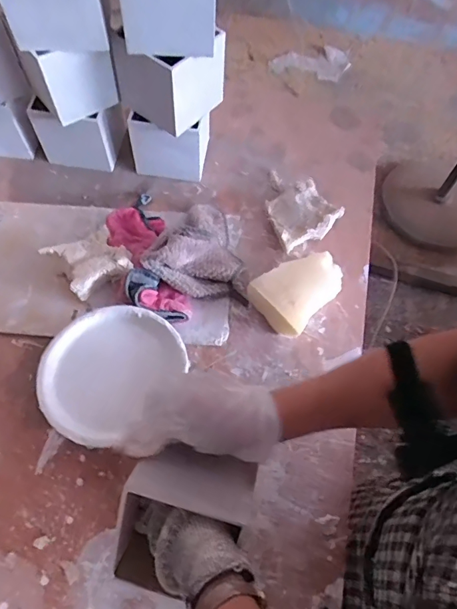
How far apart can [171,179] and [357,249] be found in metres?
0.332

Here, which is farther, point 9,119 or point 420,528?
point 9,119

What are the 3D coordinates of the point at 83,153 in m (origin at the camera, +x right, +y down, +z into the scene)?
(-0.240, -0.250, 0.725)

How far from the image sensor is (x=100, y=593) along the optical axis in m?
0.468

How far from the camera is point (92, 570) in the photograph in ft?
1.566

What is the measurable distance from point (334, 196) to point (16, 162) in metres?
0.555

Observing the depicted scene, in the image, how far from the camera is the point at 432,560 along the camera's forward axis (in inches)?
11.85

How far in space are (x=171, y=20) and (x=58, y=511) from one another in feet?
1.969

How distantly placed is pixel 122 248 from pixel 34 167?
26.8cm

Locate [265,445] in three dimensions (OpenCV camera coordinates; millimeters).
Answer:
(33, 128, 392)

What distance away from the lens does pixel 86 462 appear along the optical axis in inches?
20.83

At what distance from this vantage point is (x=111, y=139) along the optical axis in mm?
720

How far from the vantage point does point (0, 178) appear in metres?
0.740

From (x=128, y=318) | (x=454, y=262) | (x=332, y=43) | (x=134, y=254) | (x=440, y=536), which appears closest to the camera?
(x=440, y=536)

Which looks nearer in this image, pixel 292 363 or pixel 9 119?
pixel 292 363

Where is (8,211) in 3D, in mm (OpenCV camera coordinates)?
(-350, -150, 700)

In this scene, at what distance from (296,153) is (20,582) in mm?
738

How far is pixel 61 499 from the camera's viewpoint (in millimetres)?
510

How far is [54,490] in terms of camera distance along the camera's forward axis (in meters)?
0.516

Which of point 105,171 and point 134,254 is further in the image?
point 105,171

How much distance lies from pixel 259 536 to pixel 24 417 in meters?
0.322

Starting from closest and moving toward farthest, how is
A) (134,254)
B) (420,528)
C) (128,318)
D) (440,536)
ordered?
(440,536) < (420,528) < (128,318) < (134,254)

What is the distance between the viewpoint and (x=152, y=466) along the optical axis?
40.5 cm
